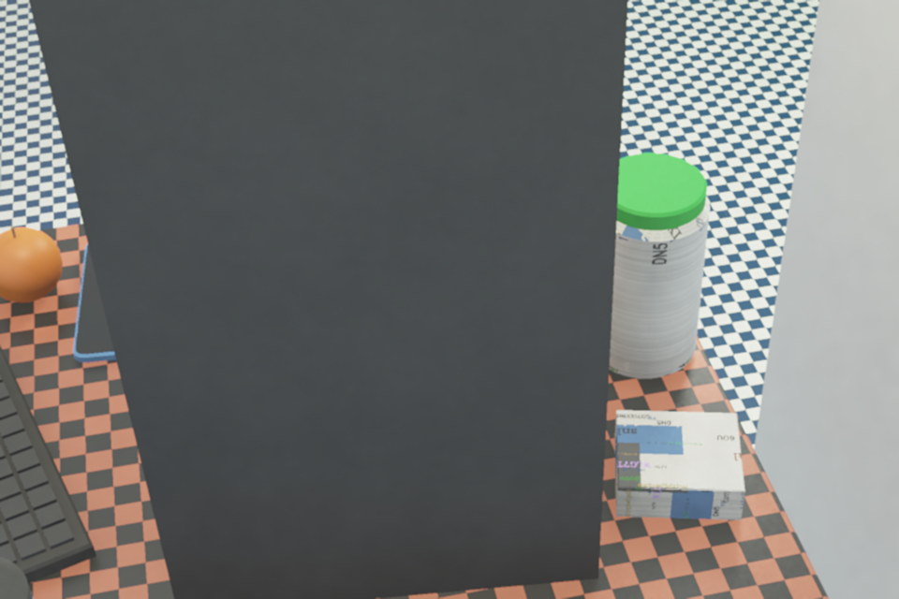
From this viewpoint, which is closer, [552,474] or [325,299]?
[325,299]

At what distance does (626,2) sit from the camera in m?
0.685

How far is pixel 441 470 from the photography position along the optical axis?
0.878 meters

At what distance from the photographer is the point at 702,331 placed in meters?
2.259

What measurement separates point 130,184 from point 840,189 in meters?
0.756

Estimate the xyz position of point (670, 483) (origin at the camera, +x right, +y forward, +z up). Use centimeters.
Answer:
(14.4, 97.6, -12.0)

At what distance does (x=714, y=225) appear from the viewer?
96.63 inches

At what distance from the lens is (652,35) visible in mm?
2910

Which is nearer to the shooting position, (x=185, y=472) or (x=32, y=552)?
(x=185, y=472)

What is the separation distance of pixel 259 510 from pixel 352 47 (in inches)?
12.58

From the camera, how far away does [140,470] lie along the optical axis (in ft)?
3.415

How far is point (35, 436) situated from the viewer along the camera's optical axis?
104.9cm

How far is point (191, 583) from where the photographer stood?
0.925 meters

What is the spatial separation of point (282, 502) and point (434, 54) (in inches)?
12.36

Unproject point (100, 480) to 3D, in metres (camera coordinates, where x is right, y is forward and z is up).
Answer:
(-0.241, 1.035, -0.125)

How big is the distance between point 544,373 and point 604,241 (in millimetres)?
96

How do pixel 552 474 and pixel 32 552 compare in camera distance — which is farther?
pixel 32 552

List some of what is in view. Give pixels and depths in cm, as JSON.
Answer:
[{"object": "jar", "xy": [657, 265], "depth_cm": 101.6}]
